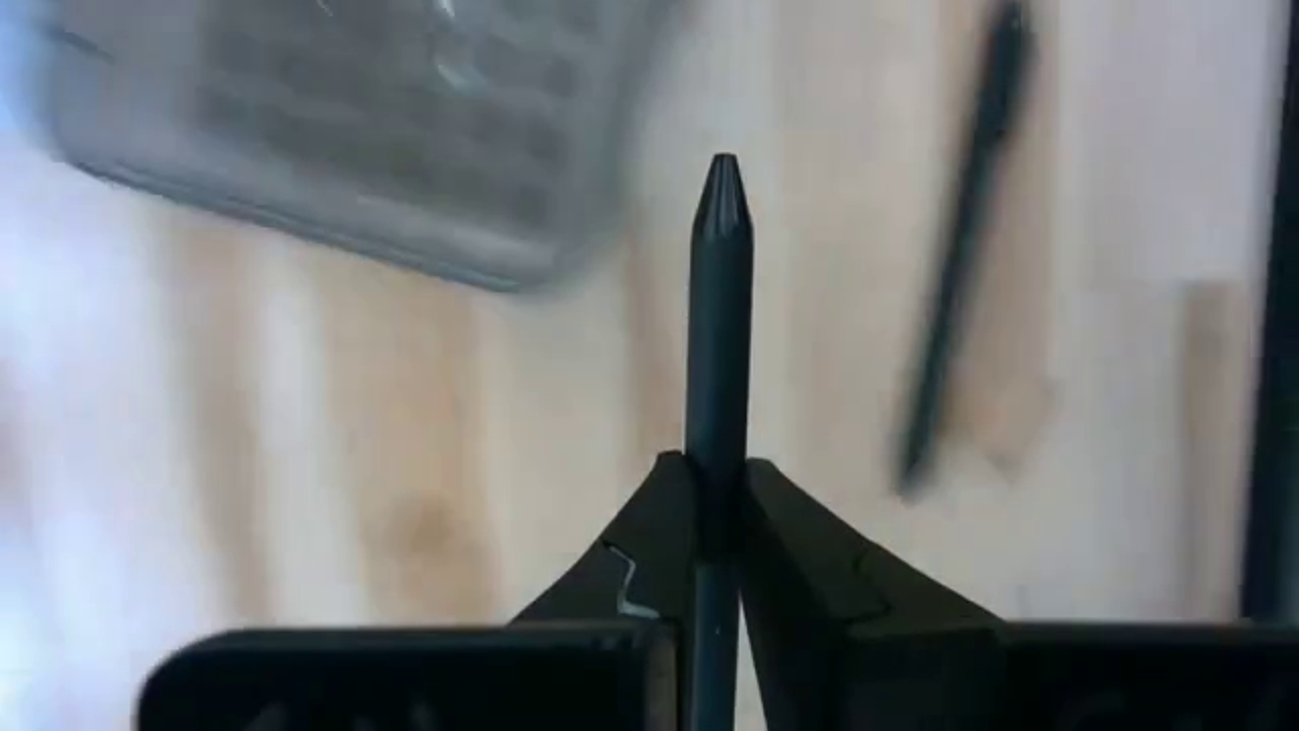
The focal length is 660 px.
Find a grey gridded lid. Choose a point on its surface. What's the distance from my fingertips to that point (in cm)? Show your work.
Where the fingertips would meet: pixel (715, 487), depth ≈ 11.0 cm
Grey gridded lid: pixel (390, 124), depth ≈ 17.3 cm
Forward = object depth − fingertip depth = 17.3 − 11.0 = 6.3 cm
Right of the fingertips ≈ -8.0 cm
Down from the fingertips ≈ -8.5 cm
Distance = √(forward² + right² + down²) = √(6.3² + (-8.0)² + (-8.5)²) = 13.3 cm
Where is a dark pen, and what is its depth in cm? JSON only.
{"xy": [1007, 49], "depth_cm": 17.6}
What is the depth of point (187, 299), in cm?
18.1
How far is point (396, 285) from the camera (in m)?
0.18
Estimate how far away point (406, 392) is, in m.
0.19
